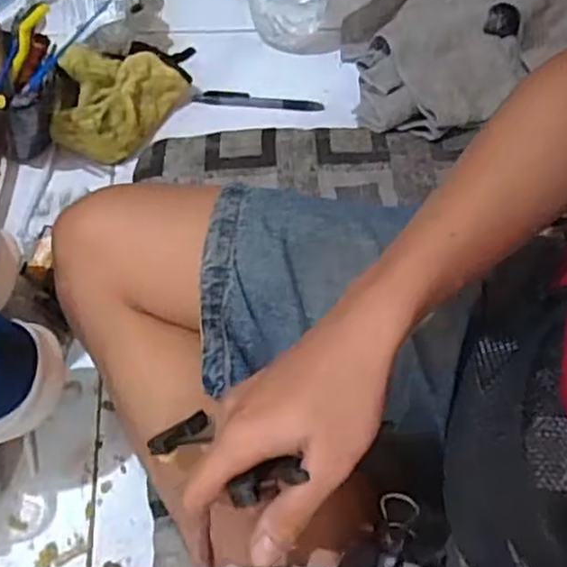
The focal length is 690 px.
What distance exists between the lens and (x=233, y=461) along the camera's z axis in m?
0.357

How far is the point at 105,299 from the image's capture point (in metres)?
0.531

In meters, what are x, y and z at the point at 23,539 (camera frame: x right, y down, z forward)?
(-0.221, 0.212, 0.602)

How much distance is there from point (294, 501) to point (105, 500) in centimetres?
31.6

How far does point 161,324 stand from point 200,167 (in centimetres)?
21.1

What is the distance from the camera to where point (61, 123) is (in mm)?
665

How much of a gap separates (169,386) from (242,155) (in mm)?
268

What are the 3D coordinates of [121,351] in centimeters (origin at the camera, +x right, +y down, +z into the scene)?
(-12.4, 4.8, 52.9)

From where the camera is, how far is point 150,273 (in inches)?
21.08

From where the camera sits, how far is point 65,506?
61.2cm

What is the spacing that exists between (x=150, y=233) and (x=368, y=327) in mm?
236

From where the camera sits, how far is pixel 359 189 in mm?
681

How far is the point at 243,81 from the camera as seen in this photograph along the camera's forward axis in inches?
29.71

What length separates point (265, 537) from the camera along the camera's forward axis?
0.353 meters

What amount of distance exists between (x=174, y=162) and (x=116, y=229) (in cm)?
16.8

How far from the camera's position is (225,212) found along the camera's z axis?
0.532 m

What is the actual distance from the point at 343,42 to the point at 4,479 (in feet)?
1.872

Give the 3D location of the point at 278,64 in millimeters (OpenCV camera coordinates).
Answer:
(-7, -254, 773)
